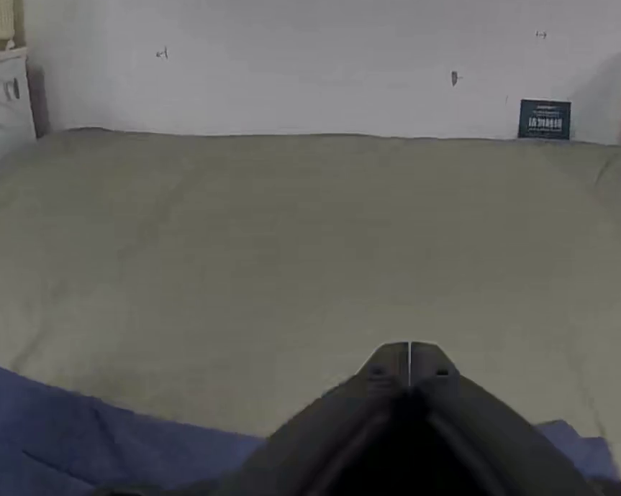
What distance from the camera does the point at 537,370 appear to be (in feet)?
1.225

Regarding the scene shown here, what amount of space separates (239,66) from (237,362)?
1.048m

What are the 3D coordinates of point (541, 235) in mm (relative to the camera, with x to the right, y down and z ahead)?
(368, -10, 587)

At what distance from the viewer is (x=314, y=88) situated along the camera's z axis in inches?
47.26

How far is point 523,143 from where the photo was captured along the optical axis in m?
1.036

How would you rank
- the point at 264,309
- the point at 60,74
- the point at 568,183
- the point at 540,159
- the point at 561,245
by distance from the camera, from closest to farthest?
1. the point at 264,309
2. the point at 561,245
3. the point at 568,183
4. the point at 540,159
5. the point at 60,74

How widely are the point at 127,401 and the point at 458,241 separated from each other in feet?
1.646

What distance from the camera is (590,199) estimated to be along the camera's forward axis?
671 millimetres

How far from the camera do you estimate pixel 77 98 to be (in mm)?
1397

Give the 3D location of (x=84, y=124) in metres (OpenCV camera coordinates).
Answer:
(-0.914, -0.429, 1.440)

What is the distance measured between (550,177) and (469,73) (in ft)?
1.577

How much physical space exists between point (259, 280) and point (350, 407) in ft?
1.570

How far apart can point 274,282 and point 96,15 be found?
4.317 ft

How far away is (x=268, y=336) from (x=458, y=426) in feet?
1.328

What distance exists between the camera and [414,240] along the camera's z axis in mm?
623

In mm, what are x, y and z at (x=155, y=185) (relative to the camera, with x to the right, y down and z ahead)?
(-350, -126, 883)

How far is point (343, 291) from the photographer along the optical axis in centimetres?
52.8

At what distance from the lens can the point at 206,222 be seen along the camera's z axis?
2.351 feet

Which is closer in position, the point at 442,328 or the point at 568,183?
the point at 442,328

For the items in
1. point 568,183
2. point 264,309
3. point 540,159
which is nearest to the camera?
point 264,309

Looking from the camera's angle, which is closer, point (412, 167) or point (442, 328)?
point (442, 328)

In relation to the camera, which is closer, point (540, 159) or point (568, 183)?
point (568, 183)

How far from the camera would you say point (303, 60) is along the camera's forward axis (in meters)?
1.165
